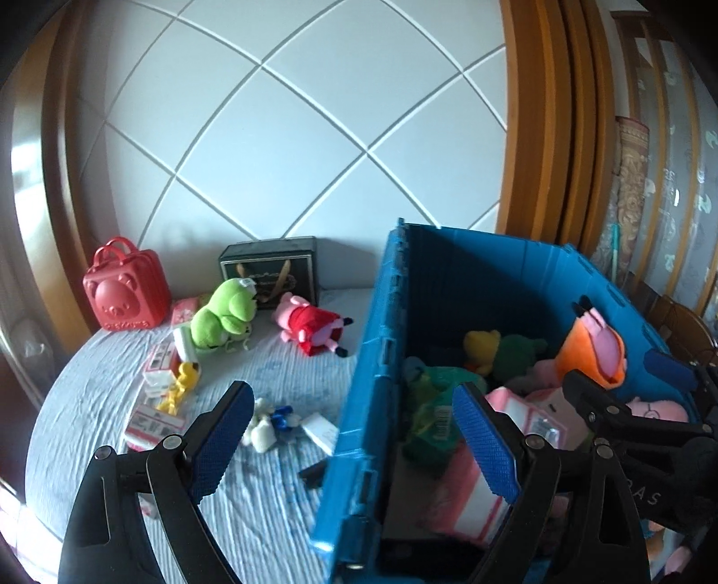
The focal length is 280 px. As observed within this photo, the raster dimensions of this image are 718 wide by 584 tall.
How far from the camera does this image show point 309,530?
1.020 ft

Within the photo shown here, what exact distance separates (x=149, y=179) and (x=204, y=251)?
0.329 metres

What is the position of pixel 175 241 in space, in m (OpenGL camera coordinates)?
(-0.598, 0.222, -0.772)

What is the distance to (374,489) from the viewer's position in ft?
0.397

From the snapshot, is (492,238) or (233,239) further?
(233,239)

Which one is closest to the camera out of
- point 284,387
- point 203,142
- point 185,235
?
point 284,387

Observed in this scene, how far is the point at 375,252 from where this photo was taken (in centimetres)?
87.7

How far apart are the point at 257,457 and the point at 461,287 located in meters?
0.530

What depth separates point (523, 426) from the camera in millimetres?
159

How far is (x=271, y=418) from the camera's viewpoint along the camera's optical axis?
0.445 meters

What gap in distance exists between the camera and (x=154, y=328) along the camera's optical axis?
28.20 inches

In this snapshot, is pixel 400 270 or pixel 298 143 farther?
pixel 298 143

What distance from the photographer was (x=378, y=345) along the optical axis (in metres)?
0.222

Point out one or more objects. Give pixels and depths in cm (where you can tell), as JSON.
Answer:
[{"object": "yellow toy", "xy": [182, 387], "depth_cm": 51.4}, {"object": "wrinkly light-blue sheet", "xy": [89, 395]}]

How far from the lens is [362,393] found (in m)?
0.187

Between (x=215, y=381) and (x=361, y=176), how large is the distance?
0.671 metres

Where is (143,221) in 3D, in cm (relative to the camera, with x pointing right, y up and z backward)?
(-72.2, 29.2, -71.3)

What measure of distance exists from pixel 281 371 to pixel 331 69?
2.656 feet
